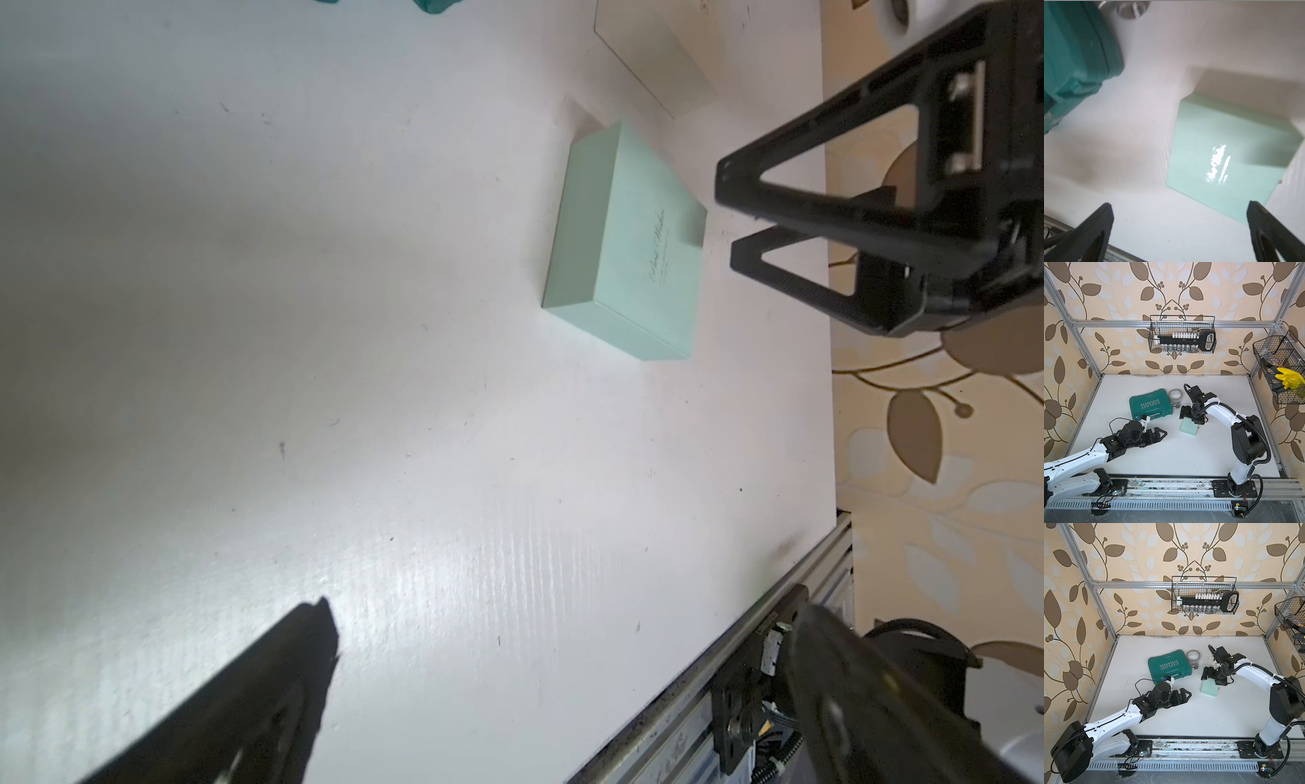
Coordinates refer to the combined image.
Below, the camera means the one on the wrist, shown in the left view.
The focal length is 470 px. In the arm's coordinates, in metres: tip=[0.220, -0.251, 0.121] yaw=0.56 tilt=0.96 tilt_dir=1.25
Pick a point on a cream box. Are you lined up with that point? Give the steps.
Cream box: pixel (655, 38)
Spot straight below the gripper: (337, 530)
Offset right in the picture: about 0.157 m
Offset up in the picture: about 0.241 m
Picture right, in the arm's axes = (cos(yaw), sin(yaw)) = (cos(0.56), sin(0.56)) = (0.847, 0.531)
Picture up, in the arm's axes = (-sin(yaw), cos(yaw)) = (-0.531, 0.847)
Move = offset right * picture right + offset up * picture up = 0.157 * (0.847, 0.531) + 0.241 * (-0.531, 0.847) = (0.005, 0.287) m
Goal = tip + move = (0.220, -0.251) + (0.005, 0.287) = (0.225, 0.036) m
Distance to move = sqrt(0.005^2 + 0.287^2) = 0.287 m
Lined up (within 0.02 m)? 0.287 >= 0.02, so no
